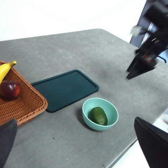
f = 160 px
Input: How far away is the dark maroon fruit at (9, 89) from the hand's fingertips?
Output: I'd put it at 43.2 centimetres.
Input: Estimate the camera's range to the wicker basket at (28, 105).
Output: 52.7 centimetres or so.
Input: How far ahead, along the approach direction, is the bowl at (111, 109) from the gripper fingers?
Output: Approx. 38.1 centimetres.
Input: Are my fingertips within 20 centimetres of the avocado at (98, 116)? Reply YES or NO.
Output: NO
Input: What direction, left or right, puts the gripper in line with the bowl at (111, 109)?
Output: I'd say right.
